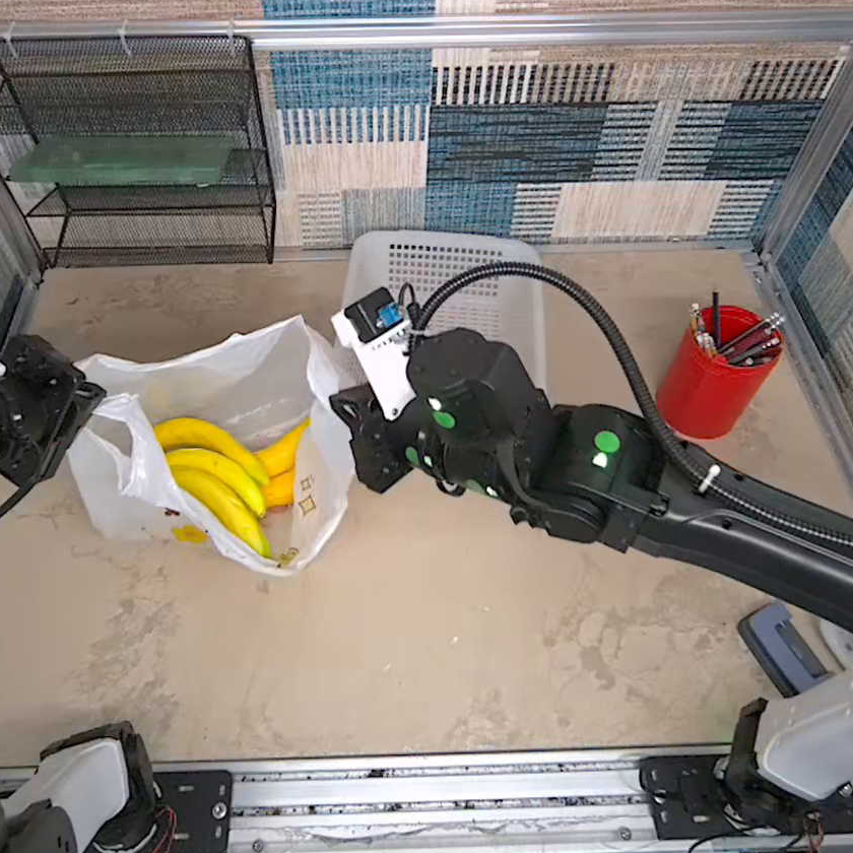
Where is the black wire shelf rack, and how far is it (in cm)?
(127, 115), 119.7 cm
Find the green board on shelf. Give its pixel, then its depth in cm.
(130, 161), 96.3 cm
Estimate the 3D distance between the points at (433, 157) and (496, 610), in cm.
63.6
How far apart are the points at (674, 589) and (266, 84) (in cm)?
81.6
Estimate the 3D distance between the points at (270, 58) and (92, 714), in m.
0.801
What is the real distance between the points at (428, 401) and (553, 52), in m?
0.701
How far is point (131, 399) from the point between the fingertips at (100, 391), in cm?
2.9
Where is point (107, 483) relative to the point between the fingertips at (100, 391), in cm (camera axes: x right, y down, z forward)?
-0.2, 8.5, 2.3
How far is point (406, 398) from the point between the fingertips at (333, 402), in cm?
10.2
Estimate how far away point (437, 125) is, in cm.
110.3
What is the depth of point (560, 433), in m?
0.515
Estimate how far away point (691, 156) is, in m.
1.154
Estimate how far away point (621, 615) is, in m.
0.875
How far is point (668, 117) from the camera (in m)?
1.102
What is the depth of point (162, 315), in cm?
117.0
